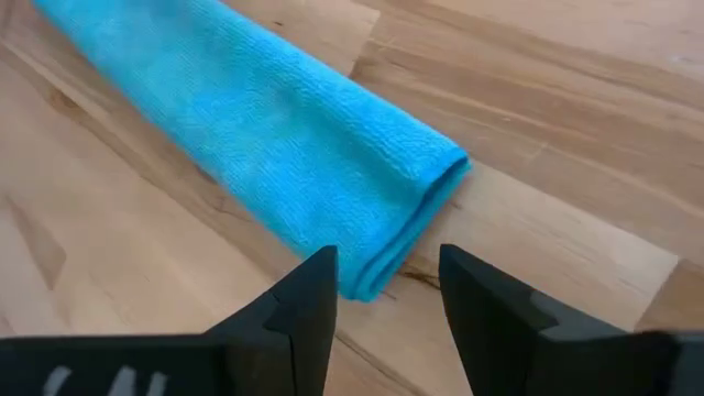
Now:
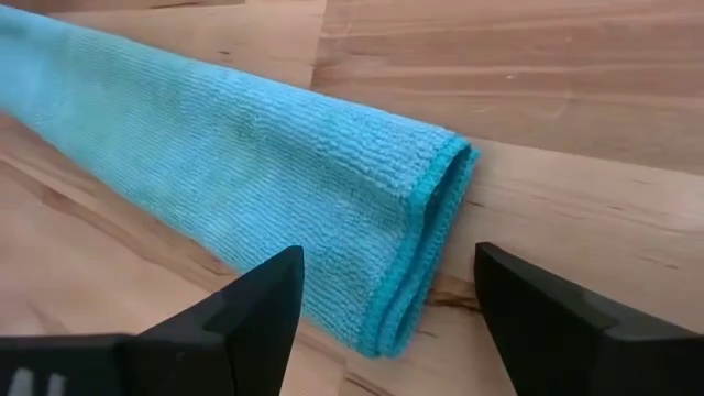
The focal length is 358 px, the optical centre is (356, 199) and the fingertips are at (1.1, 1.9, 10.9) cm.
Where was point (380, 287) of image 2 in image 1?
[369, 243]
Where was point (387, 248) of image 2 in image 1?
[384, 215]
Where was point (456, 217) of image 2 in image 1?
[439, 212]
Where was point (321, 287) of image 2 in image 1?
[320, 233]
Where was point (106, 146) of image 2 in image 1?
[145, 72]
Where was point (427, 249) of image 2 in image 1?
[414, 226]
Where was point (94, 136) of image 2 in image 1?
[134, 60]
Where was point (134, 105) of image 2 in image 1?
[183, 43]
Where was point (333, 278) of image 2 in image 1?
[332, 229]
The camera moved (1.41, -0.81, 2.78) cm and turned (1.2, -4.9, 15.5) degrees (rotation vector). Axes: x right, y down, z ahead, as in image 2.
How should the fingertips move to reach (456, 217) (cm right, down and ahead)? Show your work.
In image 1: (439, 212)
Lens distortion: small
Corrected for the turn = (439, 212) rotated by (-1.2, 4.9, -15.5) degrees = (473, 192)
Disparity in y = 192 − 217 = -25 px
Pixels from centre = 192 − 199 = -7 px
Depth = (focal length × move down − pixels from centre × move ahead) / disparity = (358 × (-0.81) − (-7) × 2.78) / (-25) = (-289.98 − (-19.46)) / (-25) = -270.52 / (-25) = 10.8 cm
Right of the camera = (x − centre x) × depth / focal length = (456 − 356) × 10.8 / 358 = 3.0 cm
Down from the camera = (y − centre y) × depth / focal length = (217 − 199) × 10.8 / 358 = 0.5 cm
Offset = (right, down, depth) − fingertips = (3.0, 0.5, 10.8) − (1.1, 1.9, 10.9) = (1.9, -1.4, -0.1) cm
Would the fingertips close on that exact spot? maybe
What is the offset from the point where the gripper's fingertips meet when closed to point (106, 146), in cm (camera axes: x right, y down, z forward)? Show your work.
In image 1: (145, 72)
Lens distortion: small
Corrected for the turn = (145, 72) rotated by (-1.2, 4.9, -15.5) degrees = (162, 140)
Disparity in x = 162 − 106 = 56 px
Pixels from centre = 162 − 356 = -194 px
Depth = (focal length × move right − pixels from centre × move ahead) / disparity = (358 × 1.41 − (-194) × 2.78) / 56 = (504.78 − (-539.32)) / 56 = 1044.1 / 56 = 18.6 cm
Right of the camera ≈ -13.2 cm
Down from the camera ≈ -2.8 cm
Offset = (right, down, depth) − fingertips = (-13.2, -2.8, 18.6) − (1.1, 1.9, 10.9) = (-14.3, -4.7, 7.7) cm
Would the fingertips close on that exact spot? no
